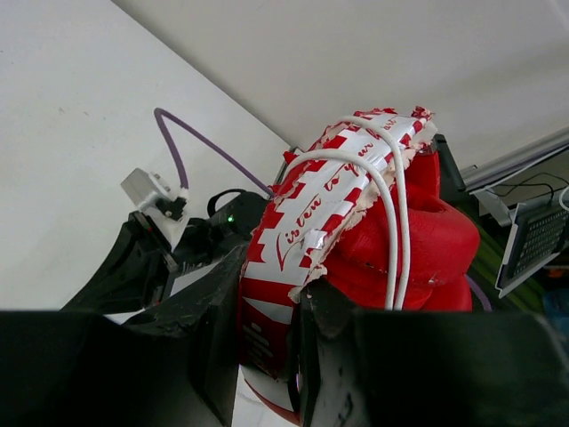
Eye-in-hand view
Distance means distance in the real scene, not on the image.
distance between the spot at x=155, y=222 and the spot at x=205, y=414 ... 12.4 inches
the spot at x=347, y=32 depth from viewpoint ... 25.0 inches
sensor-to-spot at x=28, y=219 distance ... 19.9 inches
